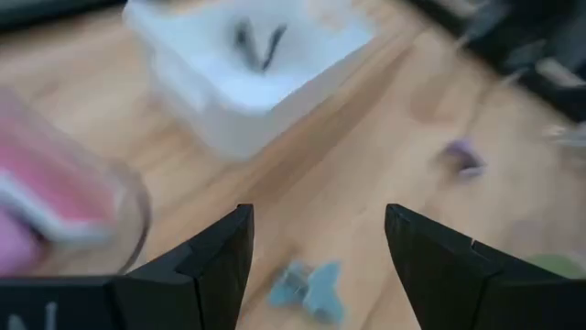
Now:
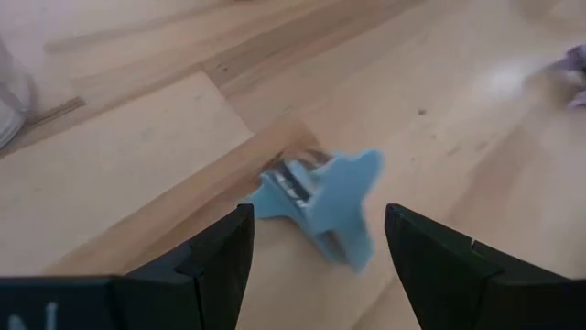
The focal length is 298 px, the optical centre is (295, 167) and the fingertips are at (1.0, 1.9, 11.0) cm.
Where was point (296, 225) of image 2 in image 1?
[298, 307]
